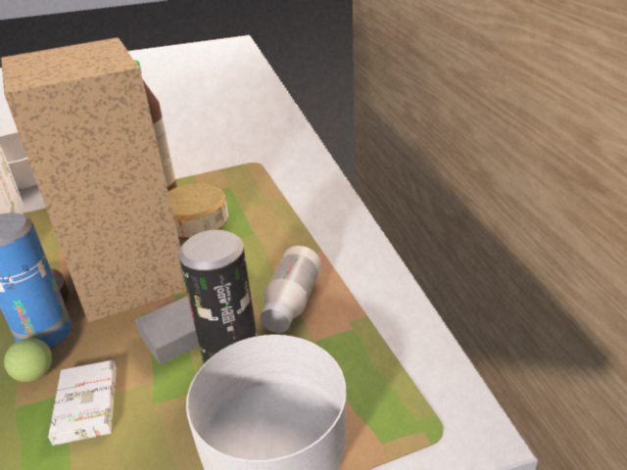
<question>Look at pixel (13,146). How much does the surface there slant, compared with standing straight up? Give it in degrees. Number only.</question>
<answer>13</answer>
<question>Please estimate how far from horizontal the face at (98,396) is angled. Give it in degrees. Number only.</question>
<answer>0</answer>
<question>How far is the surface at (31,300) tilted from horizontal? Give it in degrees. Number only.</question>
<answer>90</answer>
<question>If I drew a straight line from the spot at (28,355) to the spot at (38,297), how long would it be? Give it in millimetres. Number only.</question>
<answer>54</answer>
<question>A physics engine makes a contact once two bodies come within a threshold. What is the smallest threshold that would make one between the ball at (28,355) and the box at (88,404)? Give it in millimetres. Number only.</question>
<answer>12</answer>
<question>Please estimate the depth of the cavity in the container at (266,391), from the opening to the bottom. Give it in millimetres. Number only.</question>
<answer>57</answer>
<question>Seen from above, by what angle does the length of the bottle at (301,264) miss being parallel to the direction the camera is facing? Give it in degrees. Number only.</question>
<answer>17</answer>
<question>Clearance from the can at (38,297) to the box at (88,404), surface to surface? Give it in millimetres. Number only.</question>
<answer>45</answer>
